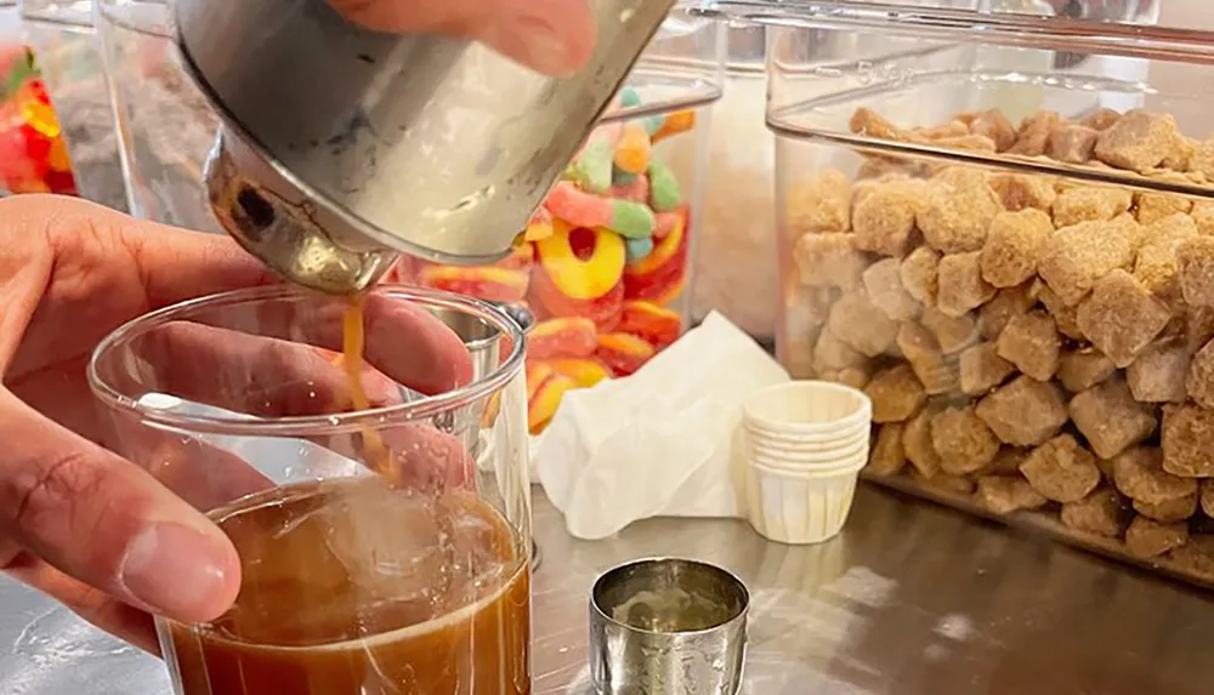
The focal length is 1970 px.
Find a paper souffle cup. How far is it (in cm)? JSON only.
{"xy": [806, 409], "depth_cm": 64.3}
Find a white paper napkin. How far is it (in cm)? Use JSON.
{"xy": [657, 436], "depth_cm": 62.8}
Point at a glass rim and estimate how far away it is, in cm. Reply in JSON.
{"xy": [306, 422], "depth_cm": 42.6}
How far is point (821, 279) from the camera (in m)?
0.655
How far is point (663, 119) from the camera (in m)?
0.704
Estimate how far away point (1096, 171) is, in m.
0.586
